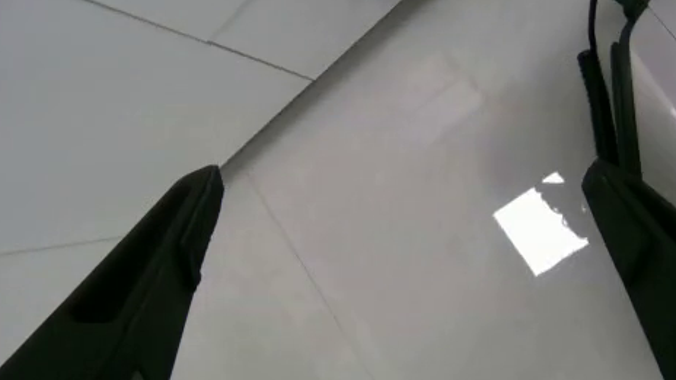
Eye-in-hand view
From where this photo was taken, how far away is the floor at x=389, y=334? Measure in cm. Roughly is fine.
Around 74 cm
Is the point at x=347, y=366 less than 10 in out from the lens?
No
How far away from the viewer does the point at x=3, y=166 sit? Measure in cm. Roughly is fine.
Around 45 cm
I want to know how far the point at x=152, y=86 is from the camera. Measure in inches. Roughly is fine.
Around 18 in
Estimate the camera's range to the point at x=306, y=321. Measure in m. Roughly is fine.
Around 0.81 m
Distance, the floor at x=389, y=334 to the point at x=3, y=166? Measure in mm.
Around 537 mm
